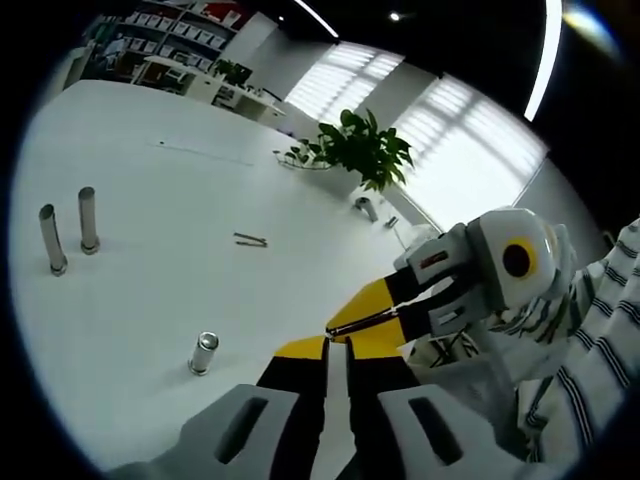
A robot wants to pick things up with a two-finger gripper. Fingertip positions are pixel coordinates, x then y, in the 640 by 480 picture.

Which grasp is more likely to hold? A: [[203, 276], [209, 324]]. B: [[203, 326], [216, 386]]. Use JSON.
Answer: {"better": "B", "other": "misses"}

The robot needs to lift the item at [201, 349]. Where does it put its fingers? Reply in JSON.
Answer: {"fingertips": [[181, 341], [224, 367]]}

